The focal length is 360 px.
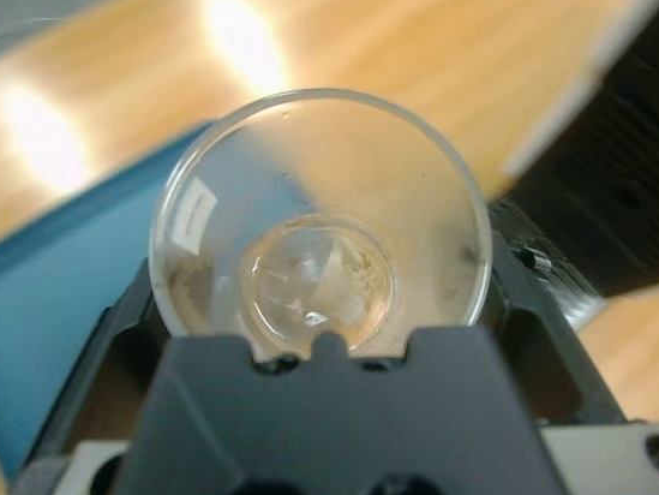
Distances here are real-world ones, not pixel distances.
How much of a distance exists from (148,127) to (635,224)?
11.75 inches

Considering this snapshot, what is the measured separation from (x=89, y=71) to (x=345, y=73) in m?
0.200

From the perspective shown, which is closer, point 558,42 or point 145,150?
point 145,150

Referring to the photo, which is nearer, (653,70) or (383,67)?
(653,70)

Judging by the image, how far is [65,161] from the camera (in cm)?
25.1

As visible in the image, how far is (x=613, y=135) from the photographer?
149 millimetres

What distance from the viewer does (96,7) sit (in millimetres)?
298

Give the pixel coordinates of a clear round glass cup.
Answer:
[321, 269]

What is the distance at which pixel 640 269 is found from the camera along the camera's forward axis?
176 millimetres

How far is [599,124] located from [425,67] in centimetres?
16.2

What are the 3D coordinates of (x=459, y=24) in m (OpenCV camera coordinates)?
(0.104, -0.179, 0.296)

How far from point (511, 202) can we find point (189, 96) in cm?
23.8

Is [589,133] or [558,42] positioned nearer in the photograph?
[589,133]

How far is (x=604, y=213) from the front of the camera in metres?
0.175

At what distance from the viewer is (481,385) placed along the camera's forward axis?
49 millimetres

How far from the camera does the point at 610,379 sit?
21.1 cm

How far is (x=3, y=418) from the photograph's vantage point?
0.640 feet

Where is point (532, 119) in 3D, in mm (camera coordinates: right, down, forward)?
(148, -93, 268)
